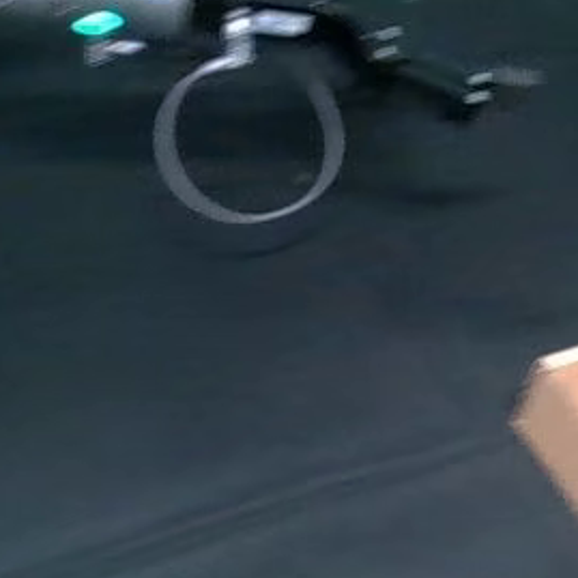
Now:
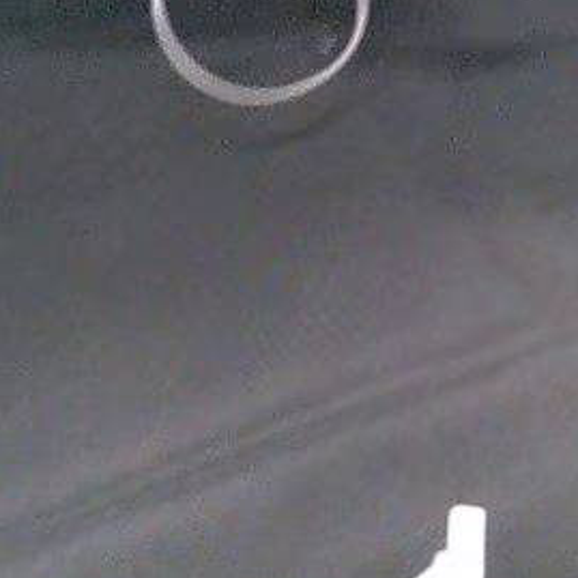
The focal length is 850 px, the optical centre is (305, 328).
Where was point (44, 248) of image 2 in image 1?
[44, 334]
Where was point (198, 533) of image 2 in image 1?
out of view
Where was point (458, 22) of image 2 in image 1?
[413, 168]
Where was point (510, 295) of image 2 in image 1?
[447, 406]
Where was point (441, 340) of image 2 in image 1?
[388, 440]
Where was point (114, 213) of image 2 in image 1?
[109, 309]
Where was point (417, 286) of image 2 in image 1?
[370, 393]
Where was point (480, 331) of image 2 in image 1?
[421, 435]
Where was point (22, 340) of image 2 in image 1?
[22, 415]
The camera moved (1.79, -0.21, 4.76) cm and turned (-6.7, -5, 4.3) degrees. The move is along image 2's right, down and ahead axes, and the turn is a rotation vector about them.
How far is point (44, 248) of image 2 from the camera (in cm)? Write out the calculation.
Match in image 1: (44, 334)
Lens distortion: small
With the camera's turn undone = (44, 334) rotated by (6.7, 5, -4.3) degrees = (120, 252)
Disparity in x = 120 − 44 = 76 px
Pixels from centre = 120 − 305 = -185 px
Depth = (focal length × move right − pixels from centre × move ahead) ÷ disparity = (850 × 1.79 − (-185) × 4.76) ÷ 76 = (1521.5 − (-880.6)) ÷ 76 = 2402.1 ÷ 76 = 31.6 cm
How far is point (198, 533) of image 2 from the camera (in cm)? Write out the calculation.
Match in image 1: out of view, so can't triangulate
Estimated depth ≈ 24.7 cm
